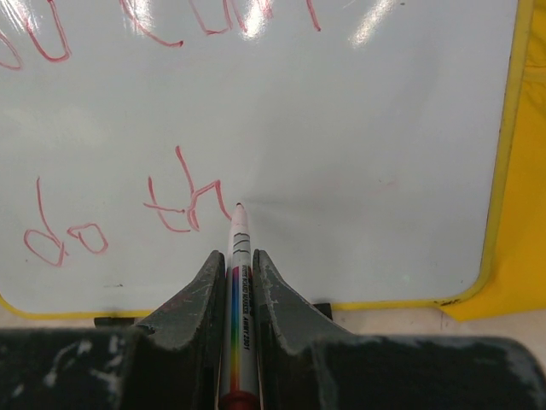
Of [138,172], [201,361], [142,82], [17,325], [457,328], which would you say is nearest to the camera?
[201,361]

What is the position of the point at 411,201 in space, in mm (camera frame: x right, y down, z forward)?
(74, -2, 203)

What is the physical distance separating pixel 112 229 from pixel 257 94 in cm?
12.9

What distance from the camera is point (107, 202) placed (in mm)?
222

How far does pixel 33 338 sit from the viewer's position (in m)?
0.03

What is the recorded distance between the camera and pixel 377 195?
0.20 metres

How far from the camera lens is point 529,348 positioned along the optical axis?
0.24 meters

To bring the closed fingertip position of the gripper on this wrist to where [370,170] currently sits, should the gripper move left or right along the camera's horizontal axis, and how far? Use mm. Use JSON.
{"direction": "right", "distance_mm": 63}

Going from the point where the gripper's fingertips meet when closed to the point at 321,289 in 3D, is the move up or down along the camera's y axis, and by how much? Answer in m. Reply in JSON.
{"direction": "down", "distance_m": 0.033}

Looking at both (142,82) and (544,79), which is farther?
(544,79)

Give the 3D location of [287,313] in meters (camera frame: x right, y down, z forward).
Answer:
(0.003, 0.025, 0.085)

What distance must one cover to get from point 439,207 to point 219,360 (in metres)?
0.16

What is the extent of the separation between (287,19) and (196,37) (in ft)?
0.14

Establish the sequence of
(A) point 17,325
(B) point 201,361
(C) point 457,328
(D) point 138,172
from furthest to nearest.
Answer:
(A) point 17,325 → (C) point 457,328 → (D) point 138,172 → (B) point 201,361

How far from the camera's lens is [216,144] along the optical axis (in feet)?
0.65

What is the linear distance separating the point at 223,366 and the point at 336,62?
0.458 ft

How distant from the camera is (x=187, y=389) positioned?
2.06 inches

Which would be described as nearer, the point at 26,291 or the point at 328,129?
the point at 328,129

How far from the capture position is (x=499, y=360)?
34mm

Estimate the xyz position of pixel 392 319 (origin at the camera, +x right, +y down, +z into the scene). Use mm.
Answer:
(83, 79, 259)

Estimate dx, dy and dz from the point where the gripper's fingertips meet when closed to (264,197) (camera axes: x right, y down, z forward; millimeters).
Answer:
(8, -26, 62)

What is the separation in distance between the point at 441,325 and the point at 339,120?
162 millimetres

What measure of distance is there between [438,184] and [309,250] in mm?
80

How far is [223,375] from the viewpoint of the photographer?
0.290 feet

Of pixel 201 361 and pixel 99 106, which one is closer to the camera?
pixel 201 361

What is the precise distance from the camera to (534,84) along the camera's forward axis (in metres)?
0.26

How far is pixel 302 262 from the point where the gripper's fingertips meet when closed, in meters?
0.09
